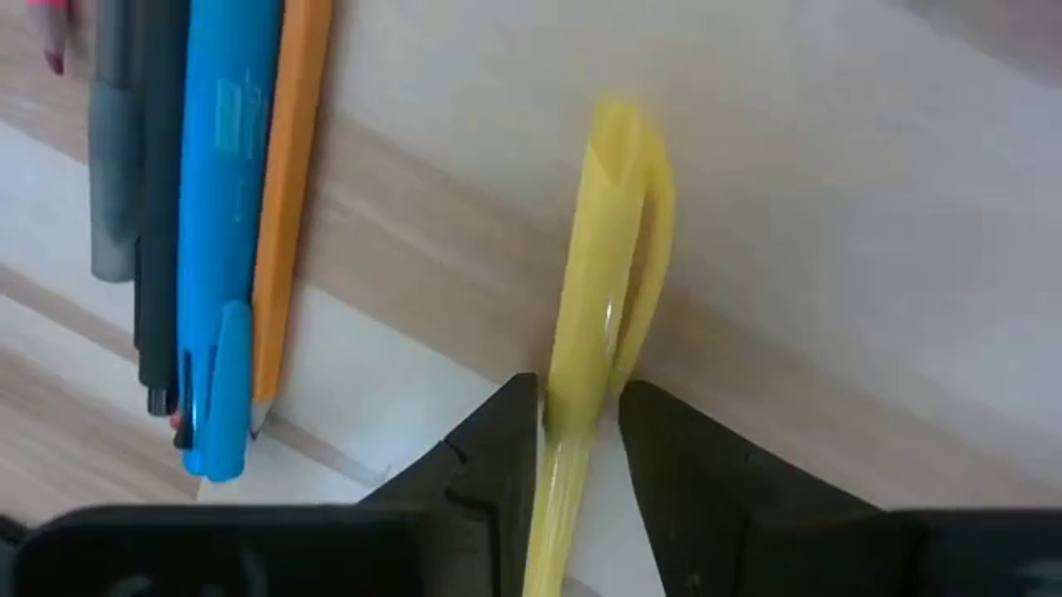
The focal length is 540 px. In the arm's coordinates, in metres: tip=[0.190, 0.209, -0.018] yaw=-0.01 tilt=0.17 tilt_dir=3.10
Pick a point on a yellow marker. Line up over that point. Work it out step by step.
Yellow marker: at (603, 324)
Spot straight below the gripper: (585, 394)
Gap right in the picture ≈ 0.003 m
Gap up in the picture ≈ 0.019 m
Picture right, in the arm's axes = (cos(yaw), sin(yaw)) = (cos(-0.01), sin(-0.01)) = (1.000, -0.010)
Picture up, in the arm's axes = (-sin(yaw), cos(yaw)) = (0.010, 1.000)
Move = gap right * picture right + gap up * picture up = 0.003 * (1.000, -0.010) + 0.019 * (0.010, 1.000) = (0.003, 0.019) m
New position = tip + move = (0.190, 0.209) + (0.003, 0.019) = (0.193, 0.228) m
Length of the move = sqrt(0.003^2 + 0.019^2) = 0.019 m
Lined up before moving (within 0.02 m)? 0.019 < 0.02, so yes
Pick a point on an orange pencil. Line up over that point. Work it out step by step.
Orange pencil: at (289, 101)
Spot straight below the gripper: (585, 394)
Gap right in the picture ≈ -0.053 m
Gap up in the picture ≈ 0.056 m
Picture right, in the arm's axes = (cos(yaw), sin(yaw)) = (cos(-0.01), sin(-0.01)) = (1.000, -0.010)
Picture up, in the arm's axes = (-sin(yaw), cos(yaw)) = (0.010, 1.000)
Move = gap right * picture right + gap up * picture up = -0.053 * (1.000, -0.010) + 0.056 * (0.010, 1.000) = (-0.052, 0.057) m
New position = tip + move = (0.190, 0.209) + (-0.052, 0.057) = (0.138, 0.266) m
Length of the move = sqrt((-0.052)^2 + 0.057^2) = 0.077 m
Lined up before moving (within 0.02 m)? 0.077 >= 0.02, so no
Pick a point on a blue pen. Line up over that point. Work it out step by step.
Blue pen: at (234, 32)
Spot straight below the gripper: (585, 394)
Gap right in the picture ≈ -0.058 m
Gap up in the picture ≈ 0.066 m
Picture right, in the arm's axes = (cos(yaw), sin(yaw)) = (cos(-0.01), sin(-0.01)) = (1.000, -0.010)
Picture up, in the arm's axes = (-sin(yaw), cos(yaw)) = (0.010, 1.000)
Move = gap right * picture right + gap up * picture up = -0.058 * (1.000, -0.010) + 0.066 * (0.010, 1.000) = (-0.057, 0.067) m
New position = tip + move = (0.190, 0.209) + (-0.057, 0.067) = (0.133, 0.276) m
Length of the move = sqrt((-0.057)^2 + 0.067^2) = 0.088 m
Lined up before moving (within 0.02 m)? 0.088 >= 0.02, so no
